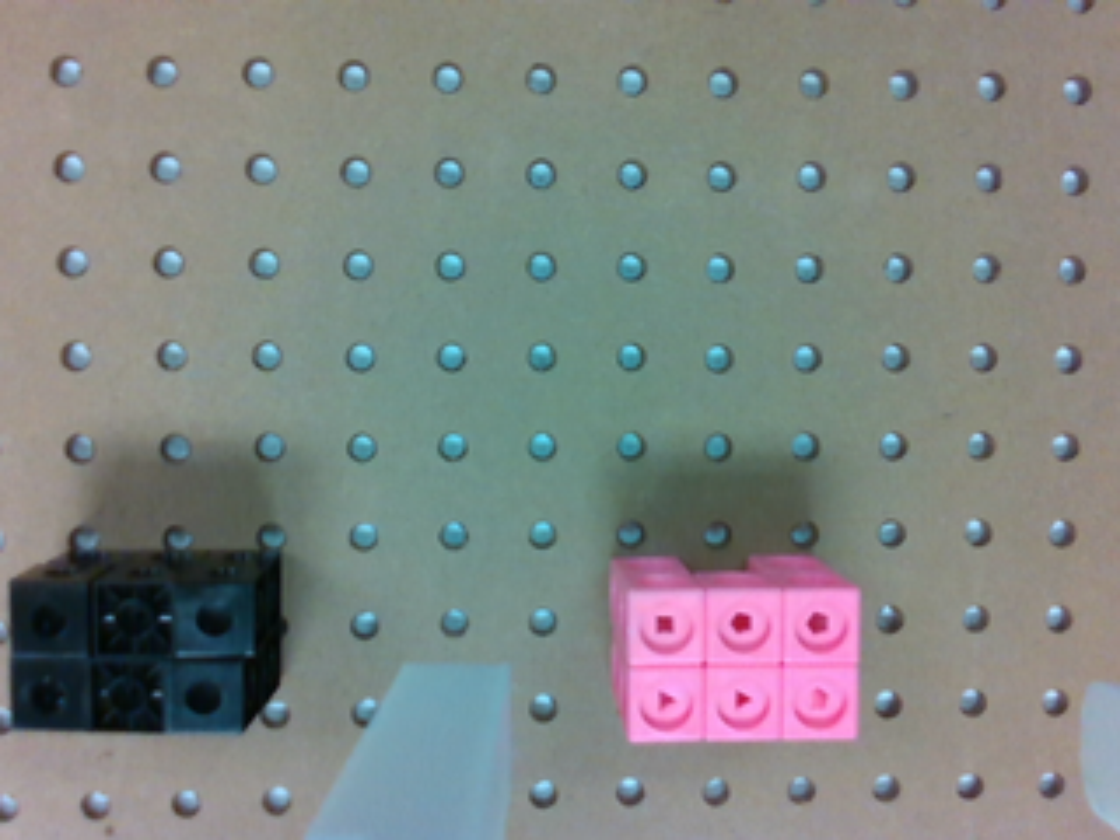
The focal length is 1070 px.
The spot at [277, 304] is 0.000 m above the tabletop.
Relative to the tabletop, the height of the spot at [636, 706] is 0.039 m.
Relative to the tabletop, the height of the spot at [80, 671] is 0.037 m.
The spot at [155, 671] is 0.036 m above the tabletop.
